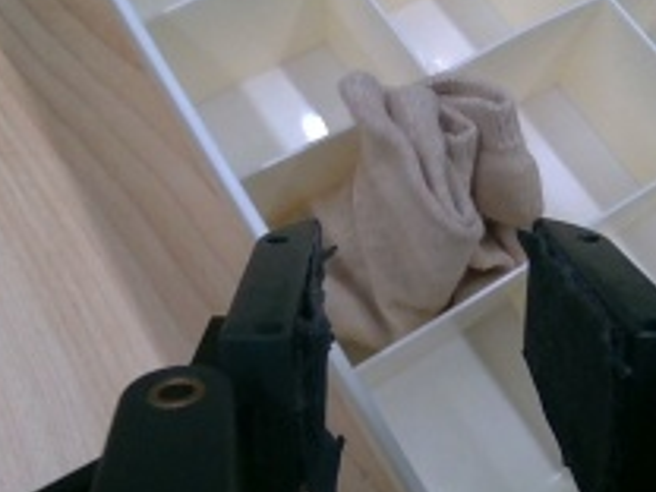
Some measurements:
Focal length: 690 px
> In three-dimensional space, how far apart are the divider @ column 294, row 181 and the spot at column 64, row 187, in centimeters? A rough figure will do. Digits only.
9
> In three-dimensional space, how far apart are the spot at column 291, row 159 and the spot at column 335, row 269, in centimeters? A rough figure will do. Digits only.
3
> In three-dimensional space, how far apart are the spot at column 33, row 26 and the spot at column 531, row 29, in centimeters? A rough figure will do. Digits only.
18
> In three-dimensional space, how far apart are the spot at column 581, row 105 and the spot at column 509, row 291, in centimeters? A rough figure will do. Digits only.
9
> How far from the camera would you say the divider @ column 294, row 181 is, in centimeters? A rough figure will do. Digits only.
19
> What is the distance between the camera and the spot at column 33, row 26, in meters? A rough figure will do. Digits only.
0.25
